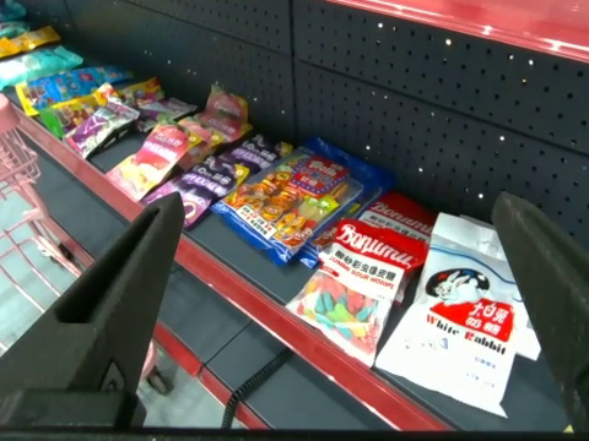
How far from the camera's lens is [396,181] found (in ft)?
2.195

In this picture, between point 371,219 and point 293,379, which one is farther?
point 293,379

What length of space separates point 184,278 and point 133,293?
996 millimetres

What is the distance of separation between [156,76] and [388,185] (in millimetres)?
659

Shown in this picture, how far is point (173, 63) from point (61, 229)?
0.566 m

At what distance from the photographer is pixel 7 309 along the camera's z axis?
3.715 feet

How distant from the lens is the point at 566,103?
17.49 inches

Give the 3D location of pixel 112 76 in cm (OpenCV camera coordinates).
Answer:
(-44.6, -35.5, 101.3)

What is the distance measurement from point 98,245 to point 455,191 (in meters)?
0.908

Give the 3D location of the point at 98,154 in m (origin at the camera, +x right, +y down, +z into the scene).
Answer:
(-0.376, -0.127, 0.797)

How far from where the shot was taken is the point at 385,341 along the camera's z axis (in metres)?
0.480

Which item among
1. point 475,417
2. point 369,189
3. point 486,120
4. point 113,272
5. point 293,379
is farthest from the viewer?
point 293,379

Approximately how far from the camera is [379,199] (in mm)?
649

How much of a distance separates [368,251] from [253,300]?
169 millimetres

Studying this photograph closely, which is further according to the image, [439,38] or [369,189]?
[369,189]

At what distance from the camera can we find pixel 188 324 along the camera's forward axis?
0.972 meters

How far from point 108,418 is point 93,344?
16 millimetres

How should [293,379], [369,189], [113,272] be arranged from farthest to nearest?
[293,379] > [369,189] > [113,272]

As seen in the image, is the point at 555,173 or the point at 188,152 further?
the point at 188,152

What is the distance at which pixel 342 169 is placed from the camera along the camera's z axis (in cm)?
66.9

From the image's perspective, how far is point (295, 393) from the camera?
0.847m

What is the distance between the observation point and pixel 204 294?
1014 mm

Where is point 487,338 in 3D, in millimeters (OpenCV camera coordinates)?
(216, 132, 446)
